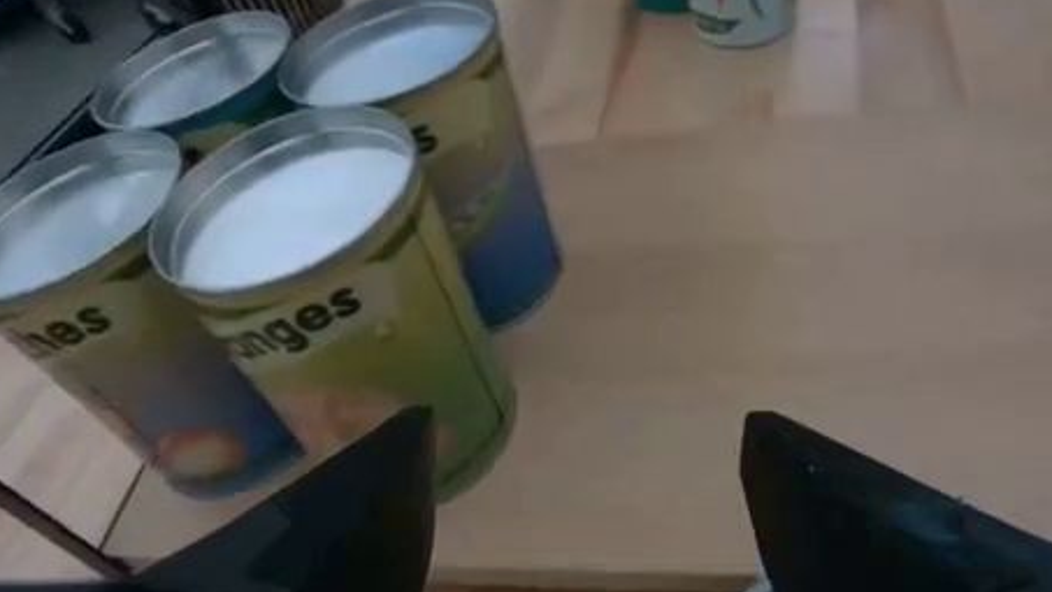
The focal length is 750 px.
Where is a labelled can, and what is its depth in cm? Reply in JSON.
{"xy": [45, 261], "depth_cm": 19.0}
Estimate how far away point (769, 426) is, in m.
0.101
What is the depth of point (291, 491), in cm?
7.8
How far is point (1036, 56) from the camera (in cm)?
38.5
